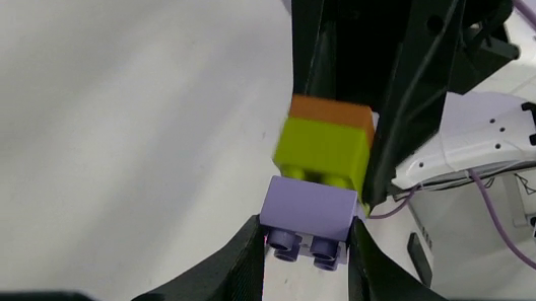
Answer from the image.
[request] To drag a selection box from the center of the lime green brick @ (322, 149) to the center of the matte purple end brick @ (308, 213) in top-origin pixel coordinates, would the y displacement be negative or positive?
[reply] Positive.
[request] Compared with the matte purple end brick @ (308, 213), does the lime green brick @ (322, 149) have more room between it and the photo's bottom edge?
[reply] Yes.
